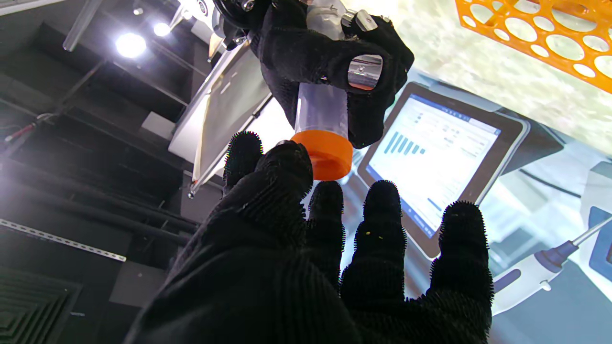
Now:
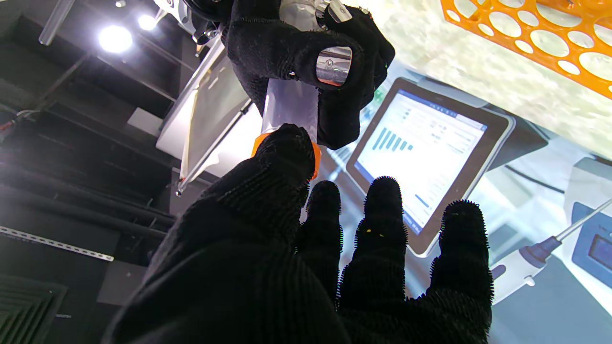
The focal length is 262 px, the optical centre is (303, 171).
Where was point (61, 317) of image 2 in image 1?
[76, 315]
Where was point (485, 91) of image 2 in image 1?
[499, 94]
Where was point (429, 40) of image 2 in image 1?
[442, 45]
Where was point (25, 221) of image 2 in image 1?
[42, 220]
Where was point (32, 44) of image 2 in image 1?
[51, 51]
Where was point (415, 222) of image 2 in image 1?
[428, 225]
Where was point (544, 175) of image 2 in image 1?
[560, 179]
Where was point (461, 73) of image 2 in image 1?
[475, 77]
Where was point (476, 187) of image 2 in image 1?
[490, 191]
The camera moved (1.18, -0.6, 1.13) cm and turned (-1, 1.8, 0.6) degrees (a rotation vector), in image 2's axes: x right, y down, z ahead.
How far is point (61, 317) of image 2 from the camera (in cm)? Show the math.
Same point in image 1: (76, 315)
Lens distortion: small
Corrected for the turn = (76, 315) rotated by (1, -1.8, -0.6) degrees = (65, 315)
Shift in x = 65 - 61 = 4 px, too small to triangulate
Depth by eye ≈ 170.2 cm
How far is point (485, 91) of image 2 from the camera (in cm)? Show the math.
Same point in image 1: (499, 94)
Lens distortion: small
Corrected for the turn = (499, 94) rotated by (1, -1.8, -0.6) degrees = (487, 89)
Shift in x = 487 - 485 = 2 px, too small to triangulate
Depth by eye ≈ 49.2 cm
